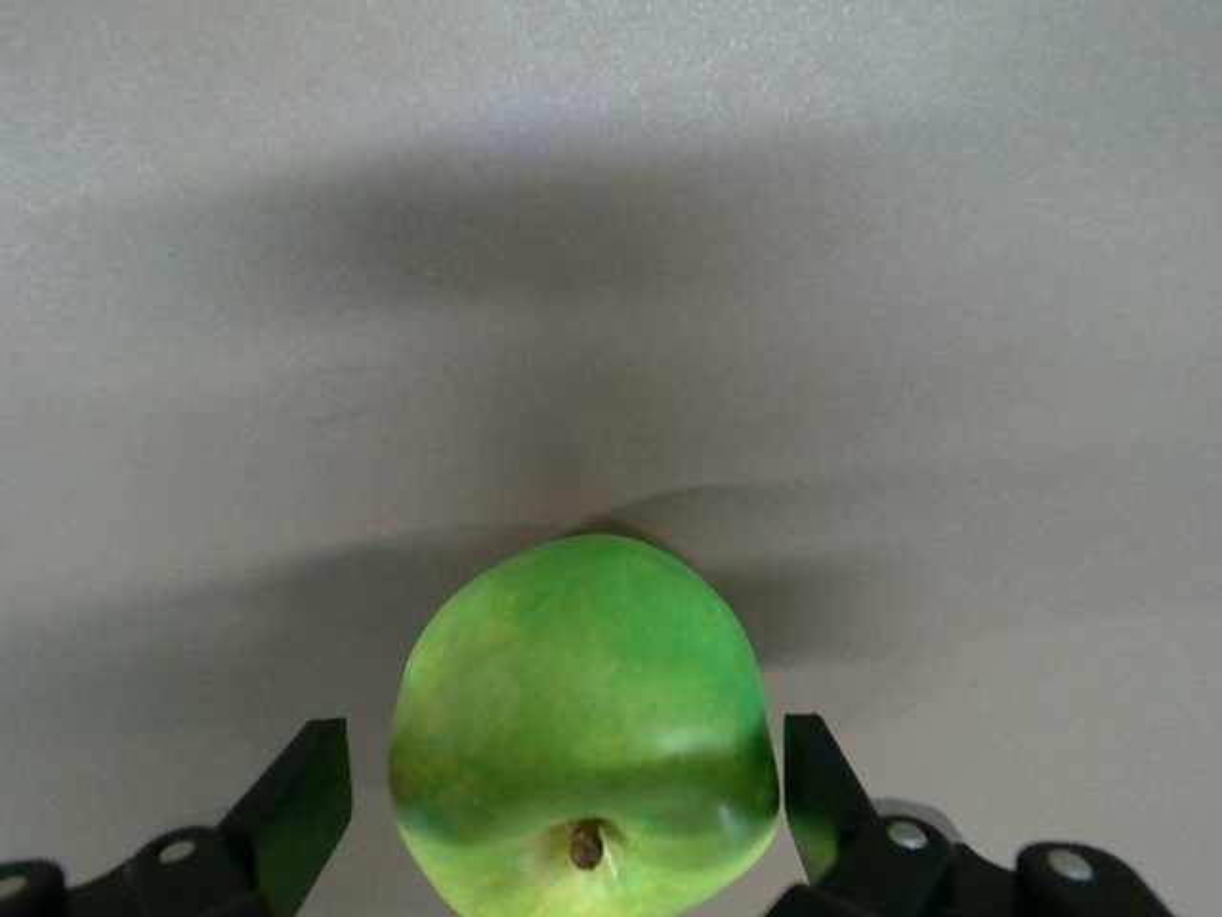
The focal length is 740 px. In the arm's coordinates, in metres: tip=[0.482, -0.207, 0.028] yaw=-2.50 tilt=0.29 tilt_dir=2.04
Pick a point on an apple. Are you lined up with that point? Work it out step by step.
Apple: pixel (583, 765)
Spot straight below the gripper: (566, 730)
Offset right in the picture ≈ 0.007 m
Offset up in the picture ≈ 0.022 m, ignoring height (the point only appears below the landing spot because of the viewpoint)
Picture right, in the arm's axes = (cos(yaw), sin(yaw)) = (cos(-2.50), sin(-2.50)) = (-0.801, -0.598)
Picture up, in the arm's axes = (-sin(yaw), cos(yaw)) = (0.598, -0.801)
Move = offset right × picture right + offset up × picture up = 0.007 × (-0.801, -0.598) + 0.022 × (0.598, -0.801) = (0.008, -0.022) m
Goal = tip + move = (0.482, -0.207) + (0.008, -0.022) = (0.490, -0.229) m
Distance to move = √(0.008² + (-0.022)²) = 0.023 m
Lined up (within 0.02 m)? 0.023 ≥ 0.02, so no
